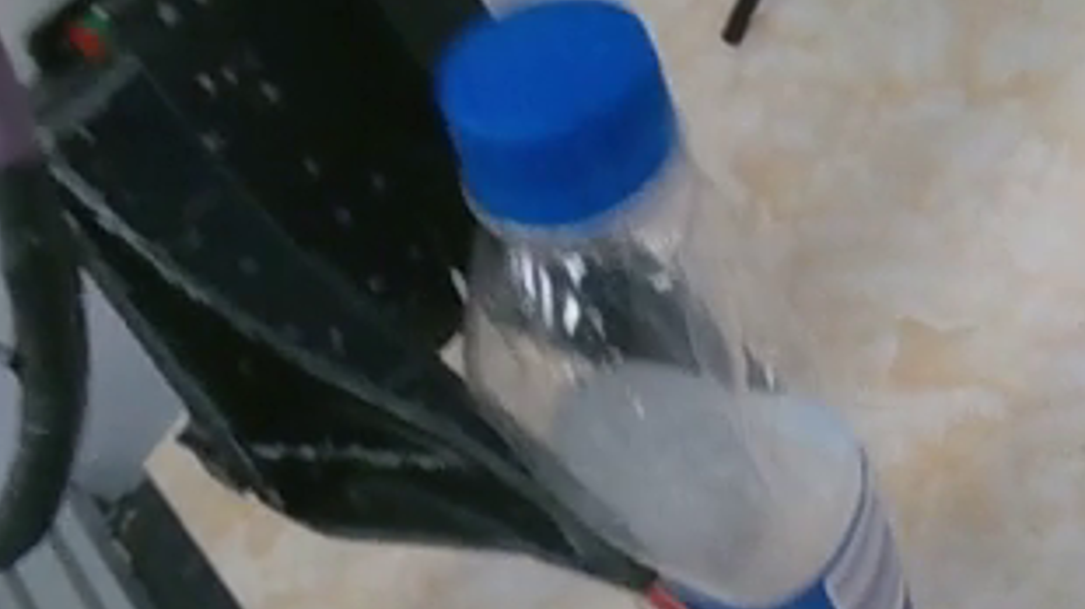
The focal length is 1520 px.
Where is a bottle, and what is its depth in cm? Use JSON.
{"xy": [621, 358], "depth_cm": 22.3}
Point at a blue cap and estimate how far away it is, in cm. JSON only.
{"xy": [561, 113], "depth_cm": 19.4}
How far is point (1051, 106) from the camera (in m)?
0.52
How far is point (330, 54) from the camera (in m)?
0.27
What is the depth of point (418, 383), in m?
0.25
